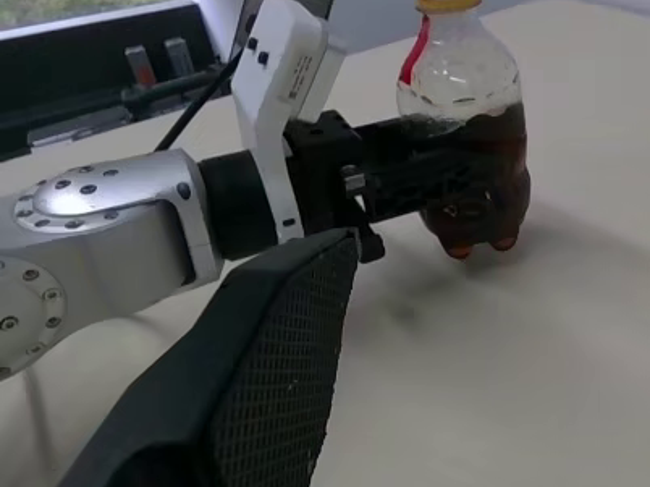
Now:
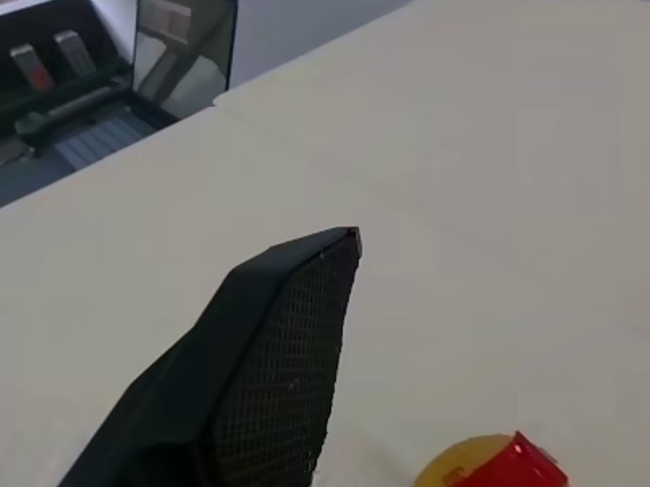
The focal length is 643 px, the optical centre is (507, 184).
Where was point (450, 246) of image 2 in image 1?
hidden
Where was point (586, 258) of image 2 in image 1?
[624, 212]
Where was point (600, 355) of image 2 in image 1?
[627, 284]
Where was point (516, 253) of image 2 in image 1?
[560, 202]
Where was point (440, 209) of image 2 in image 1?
hidden
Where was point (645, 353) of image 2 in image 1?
out of view
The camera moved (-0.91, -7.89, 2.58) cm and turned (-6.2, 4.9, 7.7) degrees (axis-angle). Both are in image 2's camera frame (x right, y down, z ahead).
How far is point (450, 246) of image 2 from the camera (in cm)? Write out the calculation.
In image 1: hidden, so can't triangulate
Depth ~ 41.3 cm
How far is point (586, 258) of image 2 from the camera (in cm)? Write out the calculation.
In image 1: (624, 212)
Lens distortion: small
Corrected for the turn = (624, 212) rotated by (6.2, -4.9, -7.7) degrees = (566, 130)
Parallax in y = 130 - 258 = -128 px
Pixels from centre = 130 - 184 = -54 px
Depth = (focal length * move down - pixels from centre * move ahead) / parallax = (643 * (-7.89) - (-54) * 2.58) / (-128) = (-5073.27 - (-139.32)) / (-128) = -4933.95 / (-128) = 38.5 cm
